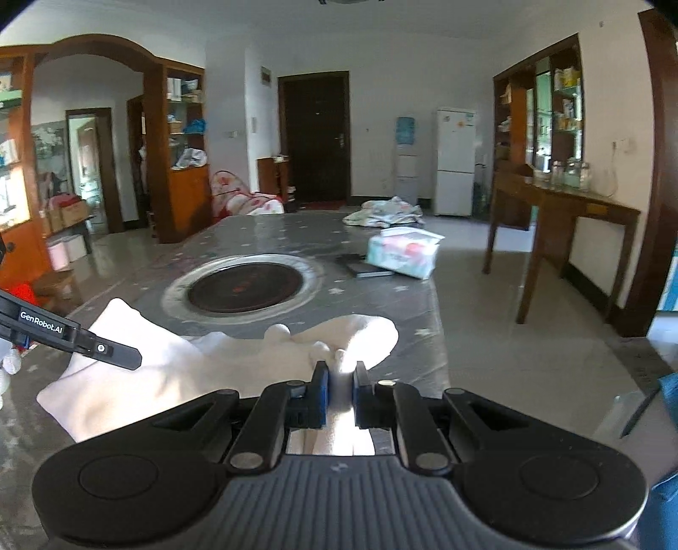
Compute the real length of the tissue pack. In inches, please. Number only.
5.0

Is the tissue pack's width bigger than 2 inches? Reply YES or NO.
YES

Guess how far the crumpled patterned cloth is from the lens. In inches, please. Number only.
37.2

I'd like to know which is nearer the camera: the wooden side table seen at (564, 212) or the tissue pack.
tissue pack

